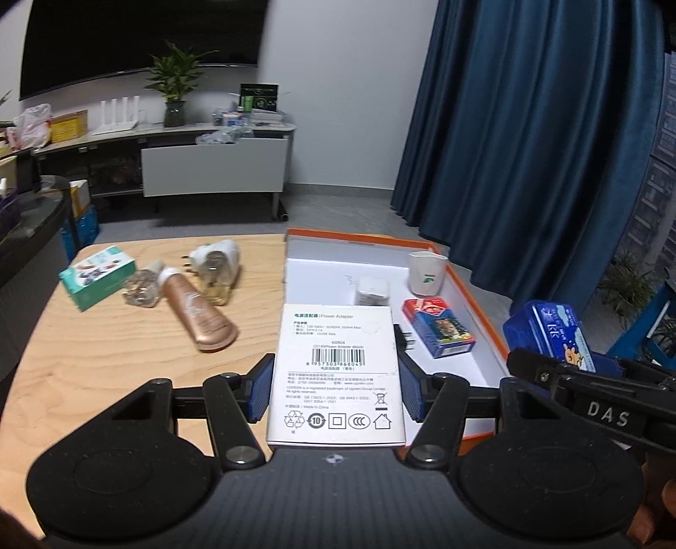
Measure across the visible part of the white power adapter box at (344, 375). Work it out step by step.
Real size ~ 5.5 cm
Endpoints: (273, 375), (398, 375)
Apparent size = 398 - 273 = 125 px
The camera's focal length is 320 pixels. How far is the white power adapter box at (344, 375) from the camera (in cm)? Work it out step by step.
Distance from the camera = focal length * real size / apparent size = 320 * 5.5 / 125 = 14.1 cm
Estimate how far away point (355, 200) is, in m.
1.83
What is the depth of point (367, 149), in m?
1.70
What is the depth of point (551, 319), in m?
0.17
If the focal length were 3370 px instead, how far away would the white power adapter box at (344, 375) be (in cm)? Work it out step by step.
Distance from the camera = focal length * real size / apparent size = 3370 * 5.5 / 125 = 148.3 cm
